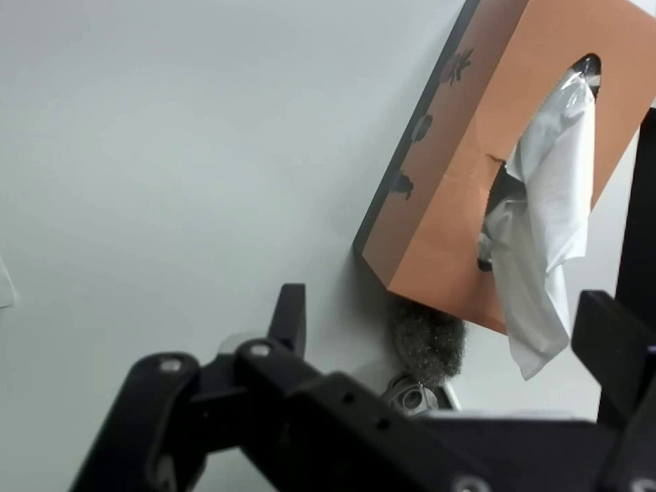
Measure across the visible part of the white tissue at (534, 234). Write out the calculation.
True span ≈ 18.2 cm
Edges: (512, 355), (563, 77)
Span in the image = sqrt((563 - 512)^2 + (355 - 77)^2) = 283 px
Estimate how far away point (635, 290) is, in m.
0.603
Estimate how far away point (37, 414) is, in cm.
45.1
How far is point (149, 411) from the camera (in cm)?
9.3
